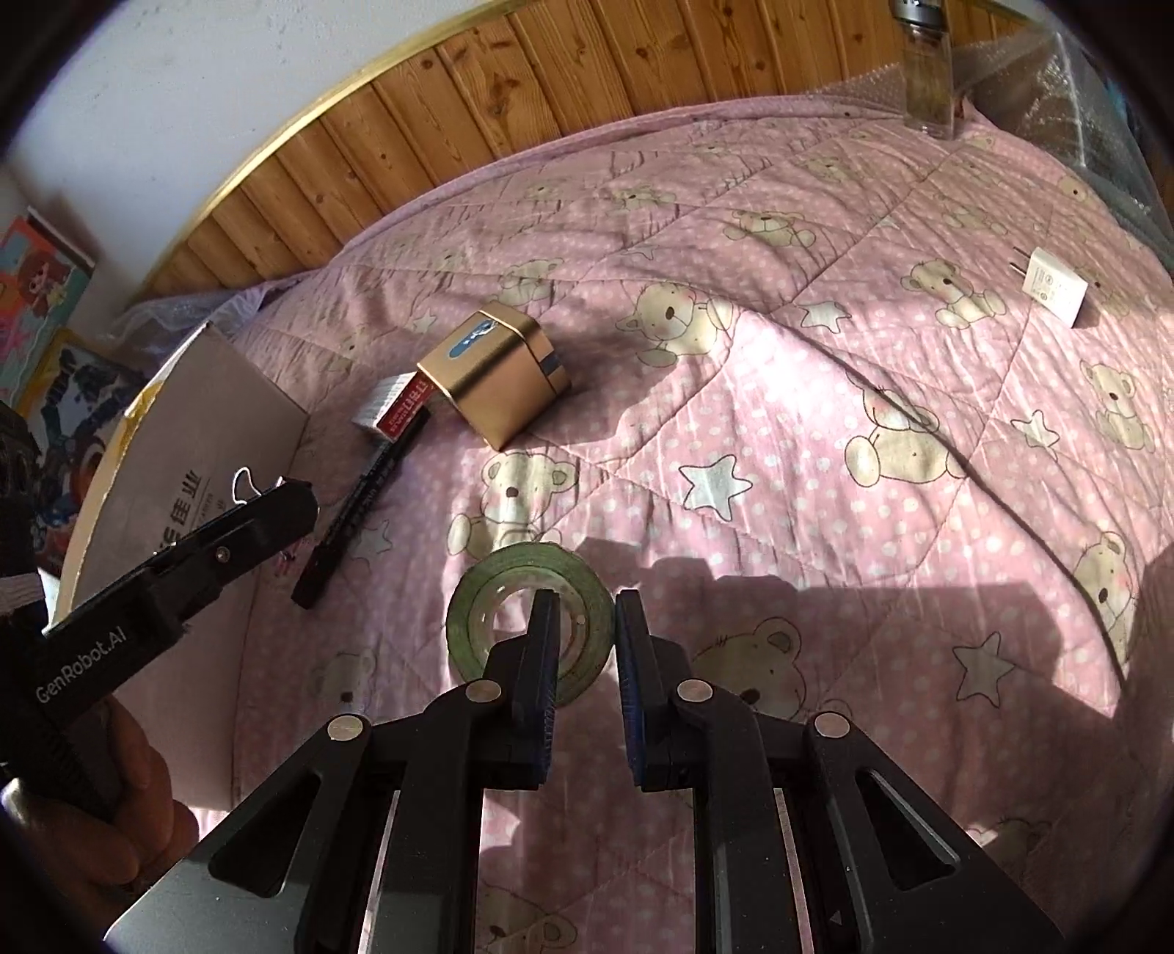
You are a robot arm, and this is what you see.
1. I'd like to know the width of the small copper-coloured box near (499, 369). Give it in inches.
2.0 inches
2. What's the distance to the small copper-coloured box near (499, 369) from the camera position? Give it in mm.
194 millimetres
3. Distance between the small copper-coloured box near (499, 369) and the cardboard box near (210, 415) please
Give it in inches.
8.3 inches
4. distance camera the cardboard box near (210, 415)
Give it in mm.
221 millimetres
